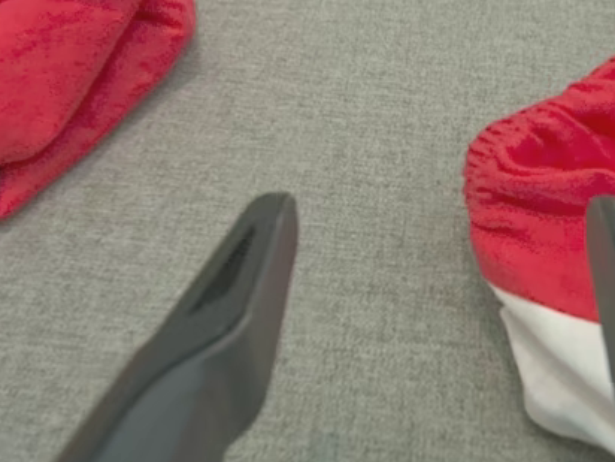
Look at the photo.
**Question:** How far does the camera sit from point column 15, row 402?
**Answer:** 0.159 m.

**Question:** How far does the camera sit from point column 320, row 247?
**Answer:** 0.177 m.

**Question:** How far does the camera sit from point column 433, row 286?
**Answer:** 0.167 m.

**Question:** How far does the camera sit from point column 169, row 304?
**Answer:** 0.170 m.

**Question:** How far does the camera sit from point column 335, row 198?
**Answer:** 0.186 m.

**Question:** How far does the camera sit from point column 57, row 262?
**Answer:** 0.180 m.

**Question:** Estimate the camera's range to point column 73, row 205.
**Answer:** 0.190 m.

